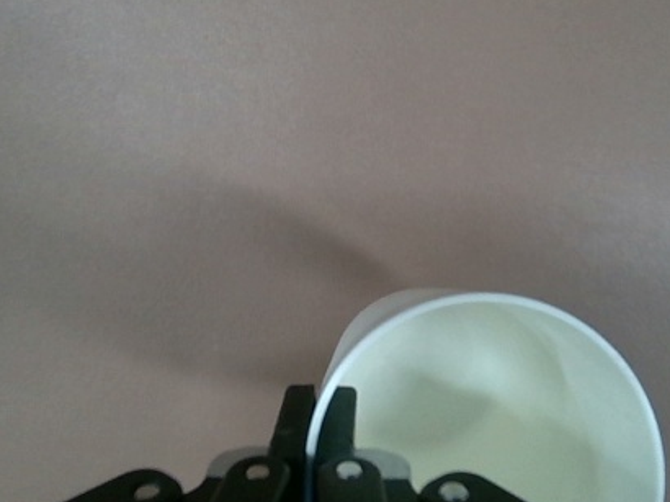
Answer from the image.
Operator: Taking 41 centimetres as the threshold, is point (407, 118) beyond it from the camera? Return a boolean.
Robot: False
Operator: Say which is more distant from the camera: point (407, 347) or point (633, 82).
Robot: Point (633, 82).
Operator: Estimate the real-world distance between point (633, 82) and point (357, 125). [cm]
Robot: About 10.9 centimetres.
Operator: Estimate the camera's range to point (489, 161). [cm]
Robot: About 24.2 centimetres.
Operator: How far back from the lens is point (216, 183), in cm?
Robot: About 24.5 centimetres.
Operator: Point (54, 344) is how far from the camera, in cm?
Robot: About 25.5 centimetres.
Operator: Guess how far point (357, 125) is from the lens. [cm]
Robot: About 24.1 centimetres.
